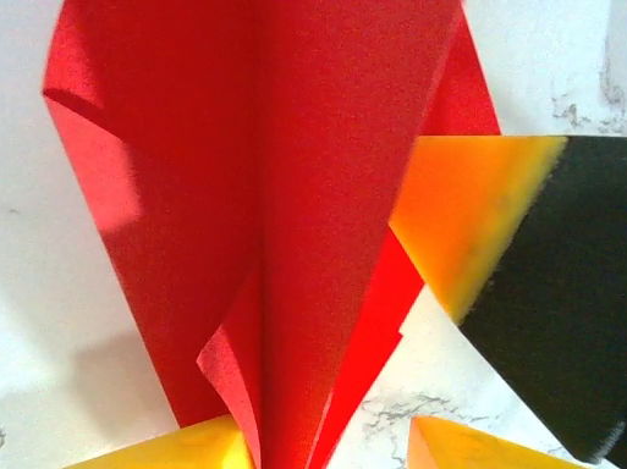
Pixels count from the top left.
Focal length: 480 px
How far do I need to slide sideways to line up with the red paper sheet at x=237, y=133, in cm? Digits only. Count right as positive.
-1.9

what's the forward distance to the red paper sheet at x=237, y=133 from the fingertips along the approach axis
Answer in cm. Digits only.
2.8

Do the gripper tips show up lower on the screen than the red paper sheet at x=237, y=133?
yes

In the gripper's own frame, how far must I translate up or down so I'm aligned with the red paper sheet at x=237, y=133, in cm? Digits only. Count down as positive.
-5.4

